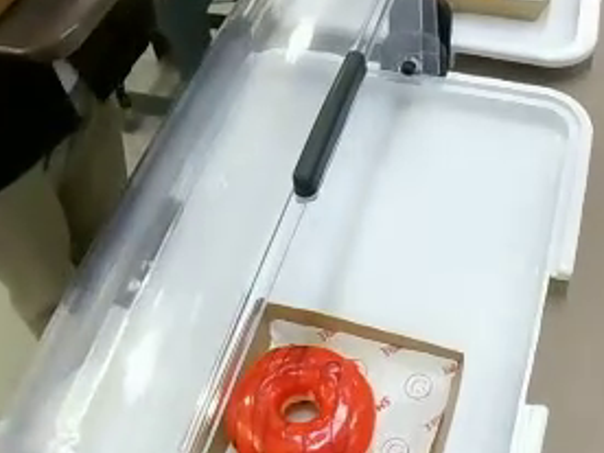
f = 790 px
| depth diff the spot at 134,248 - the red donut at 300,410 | -0.079 m. |
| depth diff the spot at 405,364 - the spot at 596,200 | -0.078 m. |
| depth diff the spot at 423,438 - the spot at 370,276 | -0.080 m. |
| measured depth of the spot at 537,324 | 0.504 m. |
